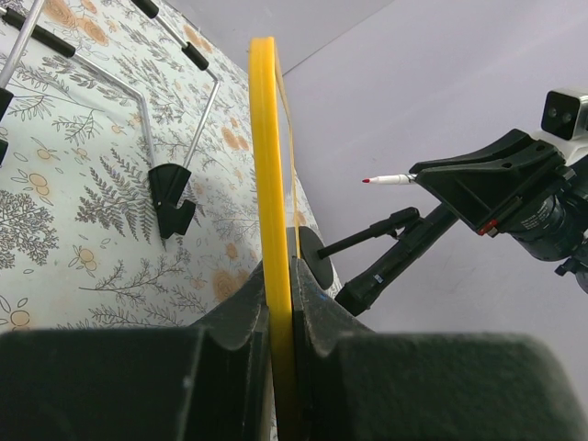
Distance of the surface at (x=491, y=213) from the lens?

The camera is 0.341 m from the surface at (x=491, y=213).

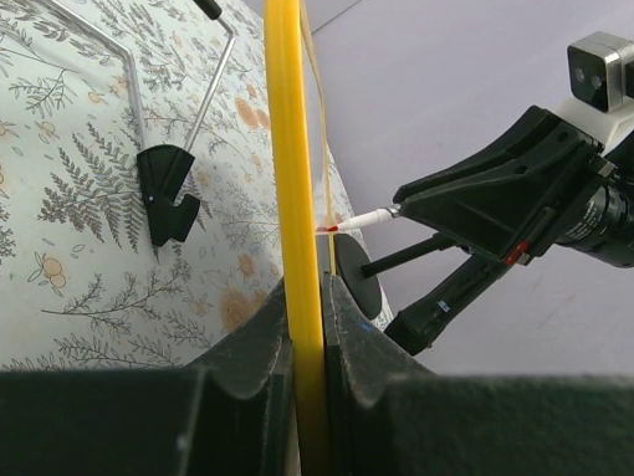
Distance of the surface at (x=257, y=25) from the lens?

The camera is 0.714 m from the surface at (x=257, y=25).

